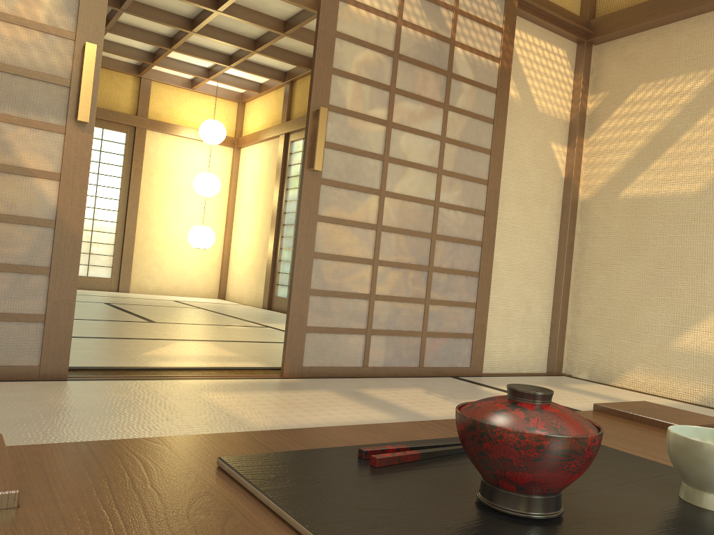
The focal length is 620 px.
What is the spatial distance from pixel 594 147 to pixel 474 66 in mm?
1136

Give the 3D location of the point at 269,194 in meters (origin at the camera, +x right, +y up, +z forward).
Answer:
(-1.15, 0.96, 8.11)

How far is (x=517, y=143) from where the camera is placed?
12.8 feet

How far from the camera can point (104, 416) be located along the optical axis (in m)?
1.89

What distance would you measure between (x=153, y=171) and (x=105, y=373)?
20.8 ft

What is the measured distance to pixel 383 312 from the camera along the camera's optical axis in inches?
127

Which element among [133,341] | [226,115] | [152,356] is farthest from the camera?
[226,115]

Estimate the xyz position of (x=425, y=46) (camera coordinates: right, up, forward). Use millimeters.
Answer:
(369, 1190, 3323)

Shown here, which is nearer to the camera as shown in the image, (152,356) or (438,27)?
(152,356)

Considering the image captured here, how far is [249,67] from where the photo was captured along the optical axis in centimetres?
762

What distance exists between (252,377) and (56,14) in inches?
65.5

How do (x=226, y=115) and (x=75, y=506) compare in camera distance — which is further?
(x=226, y=115)

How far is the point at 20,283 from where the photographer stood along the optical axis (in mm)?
2296

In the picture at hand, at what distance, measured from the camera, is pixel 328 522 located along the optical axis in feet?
1.22

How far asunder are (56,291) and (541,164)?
2.98 m

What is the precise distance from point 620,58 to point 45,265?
11.8ft

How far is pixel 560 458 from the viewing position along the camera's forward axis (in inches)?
15.3

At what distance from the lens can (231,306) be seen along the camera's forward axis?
25.0 ft

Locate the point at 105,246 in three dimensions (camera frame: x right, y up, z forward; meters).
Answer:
(-3.32, 0.28, 8.16)

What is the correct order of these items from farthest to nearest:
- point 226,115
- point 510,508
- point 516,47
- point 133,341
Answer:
1. point 226,115
2. point 516,47
3. point 133,341
4. point 510,508

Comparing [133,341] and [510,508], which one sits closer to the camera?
[510,508]

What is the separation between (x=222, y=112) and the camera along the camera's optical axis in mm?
8963

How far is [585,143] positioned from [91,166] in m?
6.32
